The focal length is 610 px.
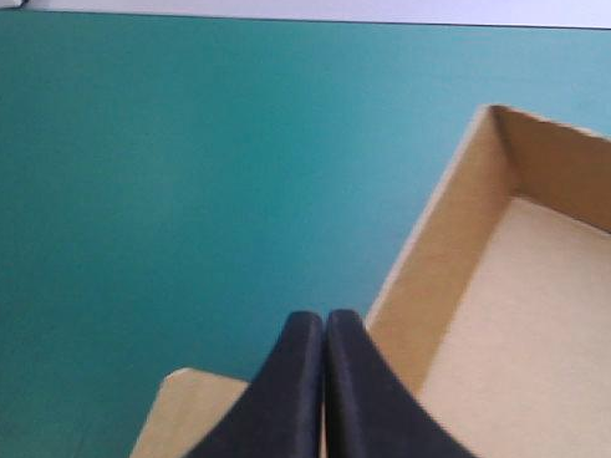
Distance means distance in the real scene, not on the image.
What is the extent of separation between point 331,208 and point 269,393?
1.213ft

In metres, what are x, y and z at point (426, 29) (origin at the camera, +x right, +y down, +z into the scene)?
(0.099, -0.164, 0.496)

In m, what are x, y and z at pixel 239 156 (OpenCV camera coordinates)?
(-0.052, -0.058, 0.485)

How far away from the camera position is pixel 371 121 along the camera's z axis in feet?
1.564

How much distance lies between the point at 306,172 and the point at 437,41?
0.153 metres

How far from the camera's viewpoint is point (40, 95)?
0.549m

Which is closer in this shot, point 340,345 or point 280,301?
point 340,345

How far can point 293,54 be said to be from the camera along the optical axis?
0.514m

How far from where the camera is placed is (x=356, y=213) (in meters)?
0.452

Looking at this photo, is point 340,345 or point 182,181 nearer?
point 340,345

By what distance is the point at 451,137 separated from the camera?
1.504 feet

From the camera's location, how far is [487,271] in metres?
0.402

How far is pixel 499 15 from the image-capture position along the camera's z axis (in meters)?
0.493

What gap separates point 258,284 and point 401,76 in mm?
200

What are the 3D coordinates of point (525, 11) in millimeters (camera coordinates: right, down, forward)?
(178, -176, 489)

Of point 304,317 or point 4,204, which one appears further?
point 4,204

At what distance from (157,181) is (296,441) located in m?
0.437

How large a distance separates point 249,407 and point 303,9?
19.88 inches

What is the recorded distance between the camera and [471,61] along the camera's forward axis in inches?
18.81

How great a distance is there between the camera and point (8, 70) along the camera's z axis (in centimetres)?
56.8

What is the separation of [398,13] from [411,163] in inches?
5.78
